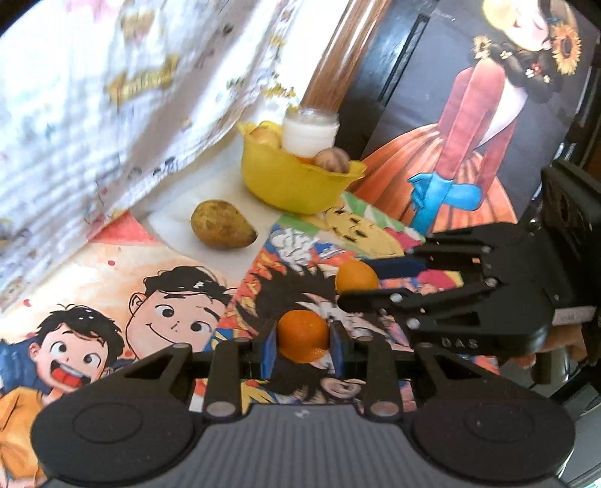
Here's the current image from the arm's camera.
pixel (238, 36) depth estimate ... 9.2 inches
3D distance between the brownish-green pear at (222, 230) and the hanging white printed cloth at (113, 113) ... 6.3 inches
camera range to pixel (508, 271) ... 5.7 inches
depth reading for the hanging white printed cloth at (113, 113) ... 4.9 inches
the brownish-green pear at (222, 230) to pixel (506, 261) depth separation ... 4.5 inches
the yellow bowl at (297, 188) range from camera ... 15.0 inches
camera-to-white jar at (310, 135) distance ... 14.2 inches
